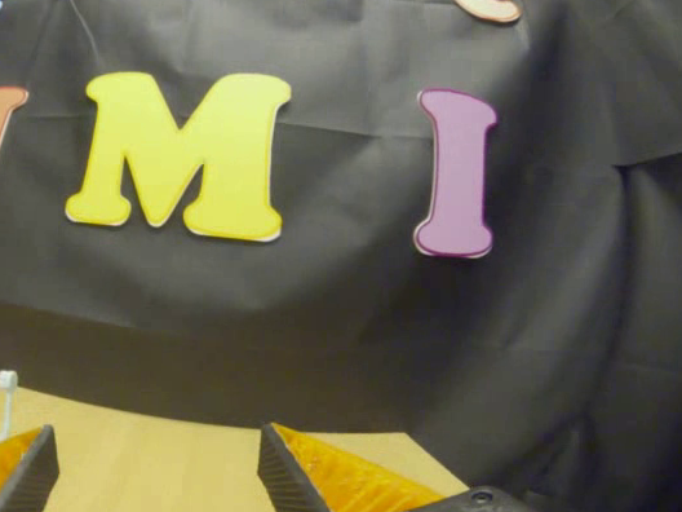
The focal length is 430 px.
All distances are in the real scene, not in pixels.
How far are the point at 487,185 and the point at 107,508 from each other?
751 millimetres

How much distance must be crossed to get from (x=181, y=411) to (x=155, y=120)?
57.7 centimetres

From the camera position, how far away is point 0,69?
21.48 inches

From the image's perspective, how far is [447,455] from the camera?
72.2 cm

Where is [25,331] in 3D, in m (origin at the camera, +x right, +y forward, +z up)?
(-0.517, 0.532, -0.156)

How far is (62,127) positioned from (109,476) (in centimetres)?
66.1

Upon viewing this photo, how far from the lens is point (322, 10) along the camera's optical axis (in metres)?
0.691

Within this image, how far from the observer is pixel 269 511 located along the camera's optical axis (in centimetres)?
41.8

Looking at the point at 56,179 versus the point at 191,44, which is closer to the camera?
the point at 56,179

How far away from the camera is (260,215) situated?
0.631 meters

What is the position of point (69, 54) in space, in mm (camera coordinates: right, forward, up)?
(-486, 585, 464)

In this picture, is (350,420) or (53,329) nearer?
(53,329)

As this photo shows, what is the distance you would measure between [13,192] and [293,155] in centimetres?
50.2

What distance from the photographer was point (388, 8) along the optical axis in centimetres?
70.9

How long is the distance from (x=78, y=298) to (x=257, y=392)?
1.158 ft

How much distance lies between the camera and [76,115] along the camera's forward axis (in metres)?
0.582

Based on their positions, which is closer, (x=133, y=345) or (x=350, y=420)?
(x=133, y=345)

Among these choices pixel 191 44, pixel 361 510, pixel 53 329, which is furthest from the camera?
pixel 191 44

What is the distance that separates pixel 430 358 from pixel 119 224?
0.594 m

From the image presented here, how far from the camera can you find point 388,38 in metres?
0.699

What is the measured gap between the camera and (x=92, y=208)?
0.576 m

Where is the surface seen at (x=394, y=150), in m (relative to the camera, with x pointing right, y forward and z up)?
(0.098, 0.661, 0.189)

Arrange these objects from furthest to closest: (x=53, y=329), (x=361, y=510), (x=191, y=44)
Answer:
(x=191, y=44) → (x=53, y=329) → (x=361, y=510)
